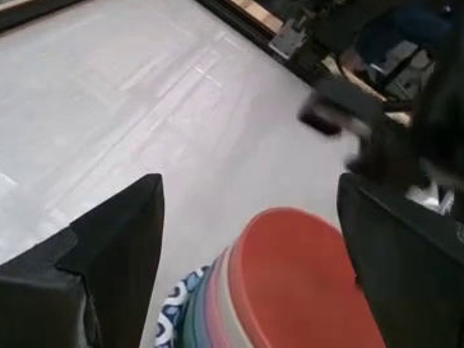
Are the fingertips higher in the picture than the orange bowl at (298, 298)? yes
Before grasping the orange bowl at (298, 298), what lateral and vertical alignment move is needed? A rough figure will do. right 6 cm, then down 20 cm
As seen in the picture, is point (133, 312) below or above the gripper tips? below
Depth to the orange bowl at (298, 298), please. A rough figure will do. approx. 34 cm
